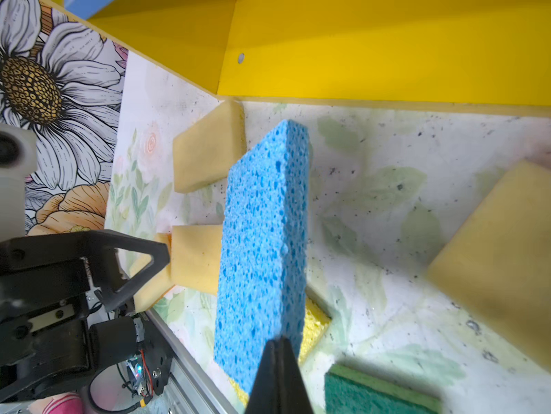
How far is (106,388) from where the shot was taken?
387mm

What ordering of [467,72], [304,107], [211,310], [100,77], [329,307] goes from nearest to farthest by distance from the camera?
[467,72]
[329,307]
[304,107]
[211,310]
[100,77]

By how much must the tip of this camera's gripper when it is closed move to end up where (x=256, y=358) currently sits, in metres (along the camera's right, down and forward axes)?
(-0.008, 0.007, 0.006)

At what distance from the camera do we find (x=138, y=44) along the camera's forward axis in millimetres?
209

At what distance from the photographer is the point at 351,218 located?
0.18 meters

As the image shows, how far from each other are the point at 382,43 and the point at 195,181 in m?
0.22

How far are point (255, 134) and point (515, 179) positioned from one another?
0.661 ft

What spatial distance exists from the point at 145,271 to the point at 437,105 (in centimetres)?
23.1

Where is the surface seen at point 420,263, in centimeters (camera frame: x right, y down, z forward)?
(9.3, 3.4, 14.6)

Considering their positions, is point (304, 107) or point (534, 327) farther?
point (304, 107)

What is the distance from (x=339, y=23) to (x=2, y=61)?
0.58 m

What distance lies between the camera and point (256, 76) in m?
0.23

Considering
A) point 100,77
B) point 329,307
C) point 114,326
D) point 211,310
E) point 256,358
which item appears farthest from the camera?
point 100,77

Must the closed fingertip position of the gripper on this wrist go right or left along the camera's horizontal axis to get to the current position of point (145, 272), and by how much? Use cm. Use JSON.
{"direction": "left", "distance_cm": 10.3}

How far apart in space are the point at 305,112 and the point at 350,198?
0.278 ft

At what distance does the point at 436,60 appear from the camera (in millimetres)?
139

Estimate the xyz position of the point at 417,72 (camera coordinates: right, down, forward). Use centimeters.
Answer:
(8.7, -7.7, 14.5)

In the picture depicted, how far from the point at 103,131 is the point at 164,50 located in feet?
1.40

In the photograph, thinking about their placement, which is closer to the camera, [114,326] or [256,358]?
[256,358]

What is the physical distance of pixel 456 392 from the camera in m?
0.13

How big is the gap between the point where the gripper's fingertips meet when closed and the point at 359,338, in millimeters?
103

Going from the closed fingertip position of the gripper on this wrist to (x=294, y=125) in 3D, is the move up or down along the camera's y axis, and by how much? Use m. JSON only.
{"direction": "up", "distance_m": 0.090}

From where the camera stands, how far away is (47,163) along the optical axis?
0.48 metres

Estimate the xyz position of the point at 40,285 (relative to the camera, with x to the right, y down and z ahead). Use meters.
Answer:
(-0.168, 0.052, 0.164)

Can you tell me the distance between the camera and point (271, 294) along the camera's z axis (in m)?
0.10

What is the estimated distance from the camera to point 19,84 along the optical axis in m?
0.44

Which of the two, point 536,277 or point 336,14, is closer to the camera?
point 536,277
